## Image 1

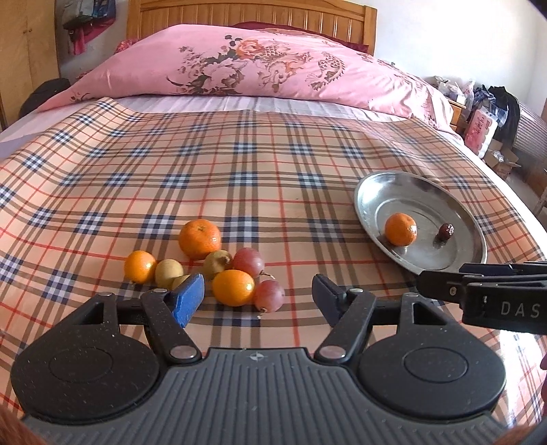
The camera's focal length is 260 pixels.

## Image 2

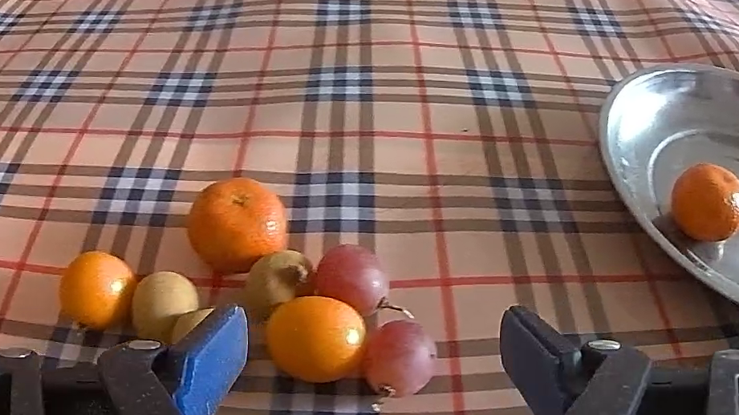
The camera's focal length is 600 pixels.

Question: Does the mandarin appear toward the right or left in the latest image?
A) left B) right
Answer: B) right

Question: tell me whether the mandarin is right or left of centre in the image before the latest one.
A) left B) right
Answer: B) right

